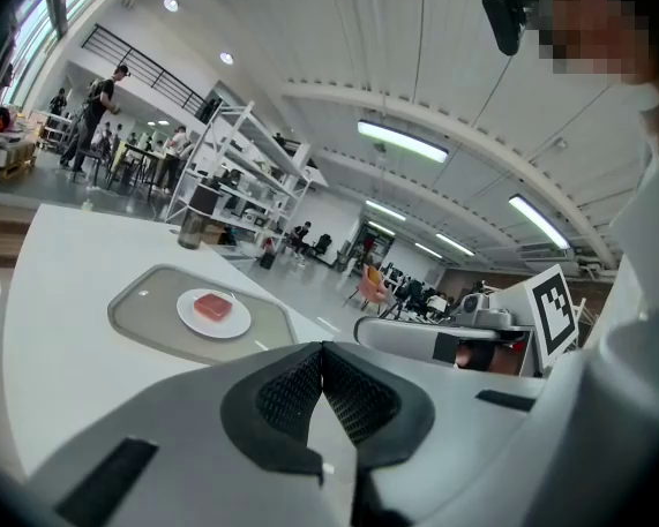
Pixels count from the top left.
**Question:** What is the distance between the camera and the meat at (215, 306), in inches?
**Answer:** Estimated at 12.0 inches.

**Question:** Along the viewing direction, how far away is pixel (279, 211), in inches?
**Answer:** Roughly 115.0 inches from the viewpoint.

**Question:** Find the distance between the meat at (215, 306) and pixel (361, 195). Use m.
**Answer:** Roughly 5.024 metres.

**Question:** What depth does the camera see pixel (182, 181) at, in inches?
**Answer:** Close to 65.2 inches.

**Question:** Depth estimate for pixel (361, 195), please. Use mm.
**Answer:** Close to 4750 millimetres.

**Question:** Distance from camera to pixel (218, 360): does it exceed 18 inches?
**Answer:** No

